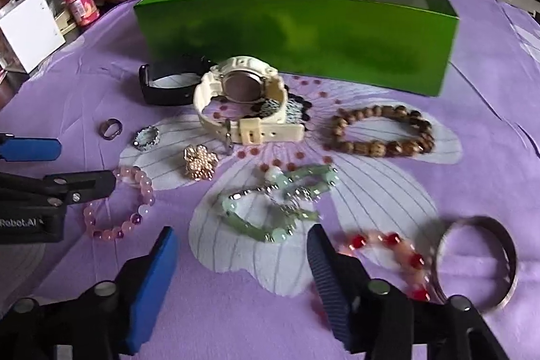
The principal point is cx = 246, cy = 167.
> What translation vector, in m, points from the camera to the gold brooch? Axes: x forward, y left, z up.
(0.182, 0.026, -0.002)
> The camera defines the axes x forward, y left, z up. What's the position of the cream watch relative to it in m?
(0.227, -0.004, 0.041)
